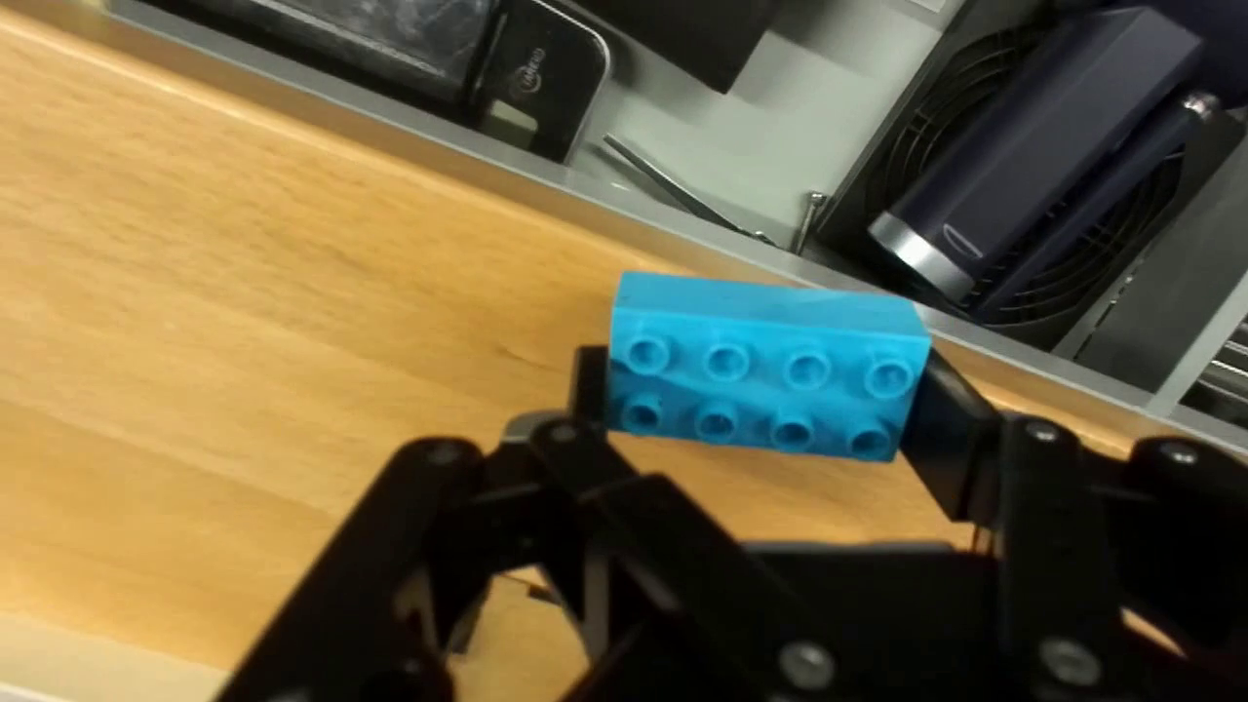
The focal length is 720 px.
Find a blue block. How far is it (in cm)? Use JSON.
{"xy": [764, 367], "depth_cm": 14.9}
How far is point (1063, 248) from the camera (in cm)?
31.5
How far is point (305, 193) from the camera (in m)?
0.187
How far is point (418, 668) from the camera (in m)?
0.076
